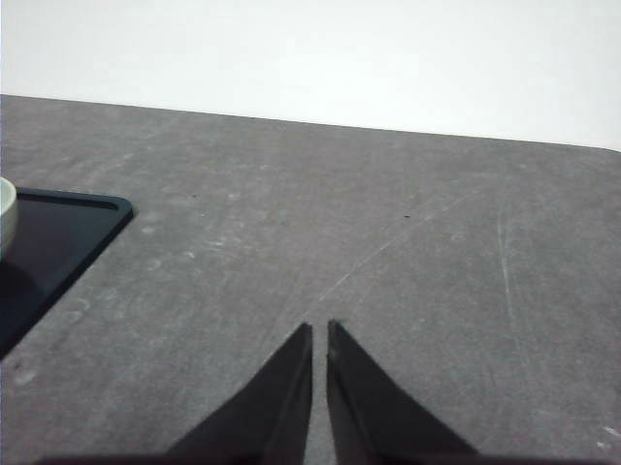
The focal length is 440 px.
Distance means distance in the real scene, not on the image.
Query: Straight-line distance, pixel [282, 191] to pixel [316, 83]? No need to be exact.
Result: 0.27 m
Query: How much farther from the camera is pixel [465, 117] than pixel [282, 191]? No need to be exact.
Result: 0.20 m
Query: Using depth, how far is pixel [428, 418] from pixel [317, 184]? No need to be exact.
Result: 0.45 m
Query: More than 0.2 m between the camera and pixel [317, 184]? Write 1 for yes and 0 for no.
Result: 1
